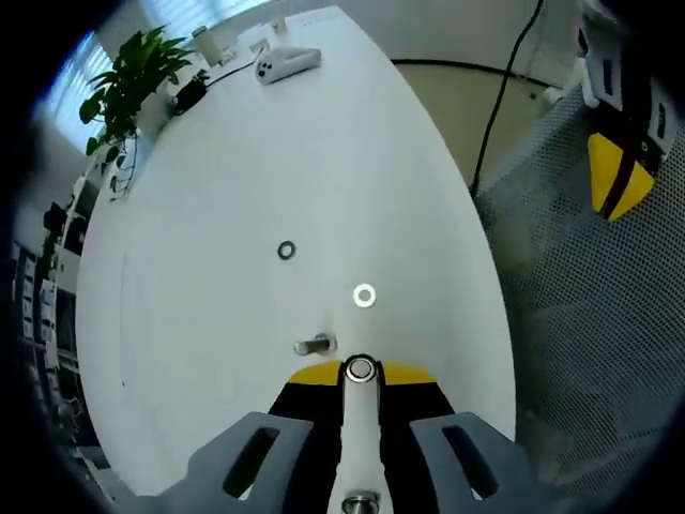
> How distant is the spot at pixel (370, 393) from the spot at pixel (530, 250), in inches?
~7.8 inches
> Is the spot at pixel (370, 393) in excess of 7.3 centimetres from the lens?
yes
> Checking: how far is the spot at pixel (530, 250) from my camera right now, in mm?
~171 millimetres
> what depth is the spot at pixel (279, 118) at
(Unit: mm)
~282 millimetres
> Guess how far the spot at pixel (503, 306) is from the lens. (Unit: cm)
~17.3 centimetres
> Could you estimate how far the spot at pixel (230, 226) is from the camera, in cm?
~23.4 centimetres
